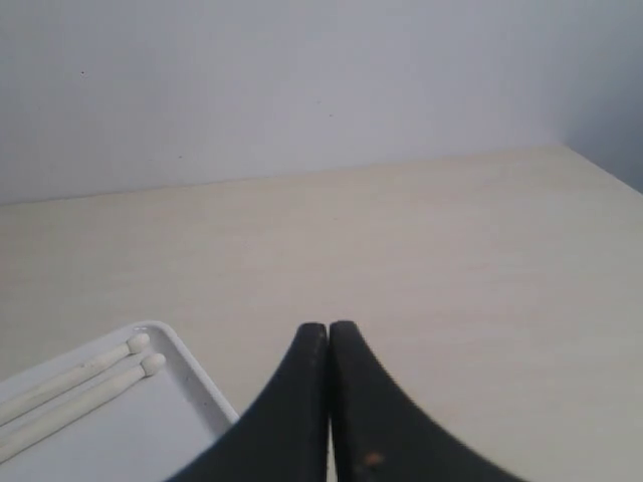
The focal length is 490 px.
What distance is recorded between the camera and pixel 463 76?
65.4 cm

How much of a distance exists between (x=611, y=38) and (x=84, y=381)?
2.337ft

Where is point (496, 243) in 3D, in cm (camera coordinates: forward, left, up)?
(50.9, -18.1, -2.3)

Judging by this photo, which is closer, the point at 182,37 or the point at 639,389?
the point at 639,389

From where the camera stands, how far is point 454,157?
0.717 m

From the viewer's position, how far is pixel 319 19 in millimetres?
606

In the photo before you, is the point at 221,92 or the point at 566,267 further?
the point at 221,92

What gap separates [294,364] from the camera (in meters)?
0.095

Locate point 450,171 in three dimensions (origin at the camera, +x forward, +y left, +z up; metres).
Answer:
(0.676, -0.178, 0.068)

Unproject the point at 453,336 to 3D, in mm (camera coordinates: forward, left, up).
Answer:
(394, -106, -92)

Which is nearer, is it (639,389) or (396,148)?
(639,389)

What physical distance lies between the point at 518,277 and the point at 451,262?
0.203 feet

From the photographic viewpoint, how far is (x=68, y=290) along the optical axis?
486 millimetres

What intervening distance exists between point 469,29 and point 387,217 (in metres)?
0.262

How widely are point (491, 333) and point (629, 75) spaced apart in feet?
1.609

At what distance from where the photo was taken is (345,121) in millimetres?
676

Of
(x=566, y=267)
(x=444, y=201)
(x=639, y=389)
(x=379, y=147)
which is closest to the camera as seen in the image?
(x=639, y=389)

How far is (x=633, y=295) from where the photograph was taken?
1.382ft

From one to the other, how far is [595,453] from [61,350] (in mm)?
395

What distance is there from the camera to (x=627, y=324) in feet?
1.281

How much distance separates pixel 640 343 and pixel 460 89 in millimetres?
399

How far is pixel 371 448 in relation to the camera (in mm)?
68

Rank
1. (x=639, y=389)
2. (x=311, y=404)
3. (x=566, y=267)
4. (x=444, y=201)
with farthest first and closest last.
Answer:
(x=444, y=201)
(x=566, y=267)
(x=639, y=389)
(x=311, y=404)
